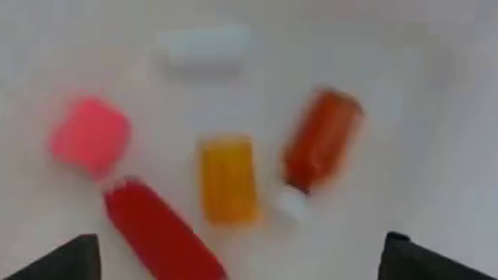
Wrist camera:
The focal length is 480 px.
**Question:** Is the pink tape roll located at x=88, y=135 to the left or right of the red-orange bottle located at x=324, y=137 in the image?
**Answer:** left

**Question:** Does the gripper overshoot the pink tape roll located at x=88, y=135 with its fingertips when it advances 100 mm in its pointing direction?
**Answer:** no

